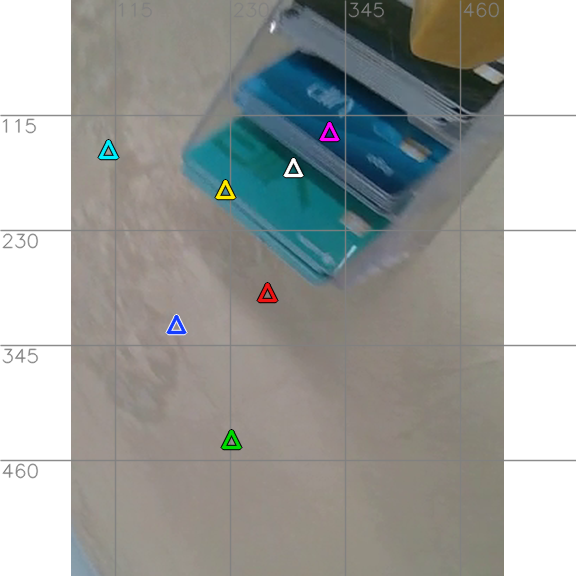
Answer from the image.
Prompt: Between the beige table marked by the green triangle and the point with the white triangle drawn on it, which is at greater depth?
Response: beige table marked by the green triangle

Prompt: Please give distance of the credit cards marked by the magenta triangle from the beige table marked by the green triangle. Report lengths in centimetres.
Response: 19.5

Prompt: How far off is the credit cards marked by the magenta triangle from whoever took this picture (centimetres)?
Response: 23.3

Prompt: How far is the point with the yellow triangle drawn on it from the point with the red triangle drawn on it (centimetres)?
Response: 9.0

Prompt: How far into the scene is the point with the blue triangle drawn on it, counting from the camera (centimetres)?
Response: 34.8

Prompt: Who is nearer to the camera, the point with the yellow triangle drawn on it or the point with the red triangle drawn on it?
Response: point with the yellow triangle drawn on it

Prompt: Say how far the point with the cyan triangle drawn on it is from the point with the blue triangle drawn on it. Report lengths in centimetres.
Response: 12.5

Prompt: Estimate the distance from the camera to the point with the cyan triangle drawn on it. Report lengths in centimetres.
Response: 36.3

